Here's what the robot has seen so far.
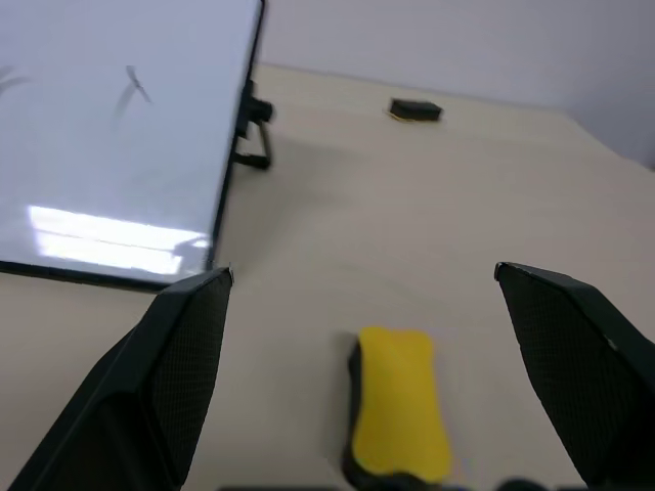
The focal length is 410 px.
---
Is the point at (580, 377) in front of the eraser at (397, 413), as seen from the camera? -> yes
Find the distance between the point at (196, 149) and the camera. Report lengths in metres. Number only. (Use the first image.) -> 0.239
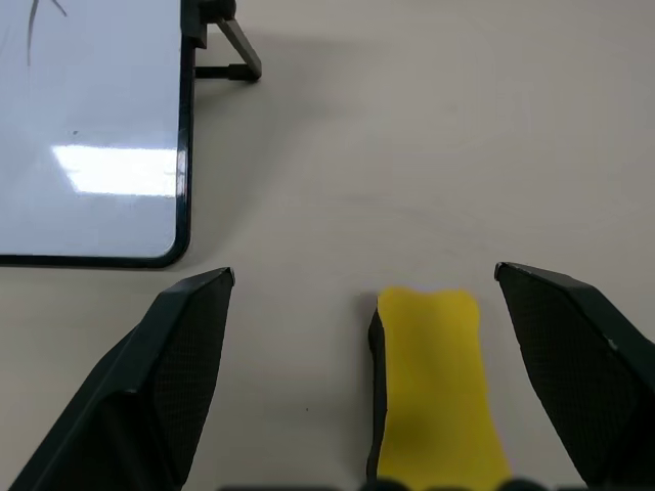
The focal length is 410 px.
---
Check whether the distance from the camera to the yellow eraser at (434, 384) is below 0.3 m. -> yes
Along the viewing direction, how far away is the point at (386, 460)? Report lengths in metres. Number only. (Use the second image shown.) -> 0.120
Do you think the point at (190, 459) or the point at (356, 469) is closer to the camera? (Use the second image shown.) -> point at (190, 459)
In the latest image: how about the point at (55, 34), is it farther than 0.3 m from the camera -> no
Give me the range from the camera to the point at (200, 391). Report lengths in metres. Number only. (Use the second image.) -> 0.077
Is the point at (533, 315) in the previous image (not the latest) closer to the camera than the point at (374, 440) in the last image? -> yes
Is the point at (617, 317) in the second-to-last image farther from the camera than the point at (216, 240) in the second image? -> no
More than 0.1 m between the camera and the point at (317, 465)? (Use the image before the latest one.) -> yes
